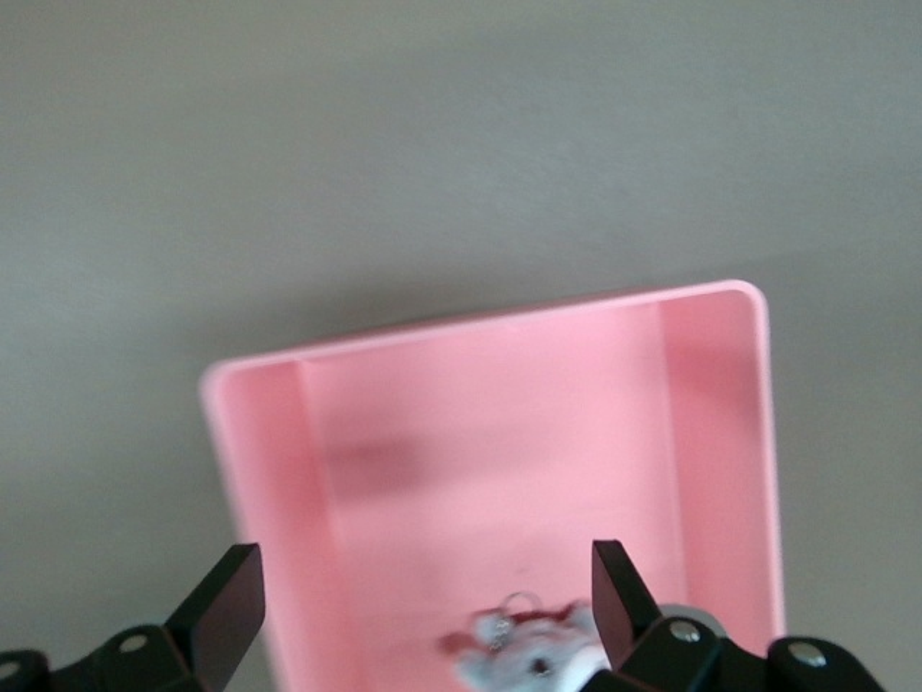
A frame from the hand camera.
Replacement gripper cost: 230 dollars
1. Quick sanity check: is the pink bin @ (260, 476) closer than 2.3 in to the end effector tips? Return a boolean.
False
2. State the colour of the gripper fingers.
The gripper fingers are black.
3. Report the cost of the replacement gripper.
230 dollars
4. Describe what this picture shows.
A pink rectangular bin holding a small fluffy grey toy with a metal ring sits on a plain grey surface, with two black gripper fingers at the bottom of the view.
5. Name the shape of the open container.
Rectangular with rounded corners
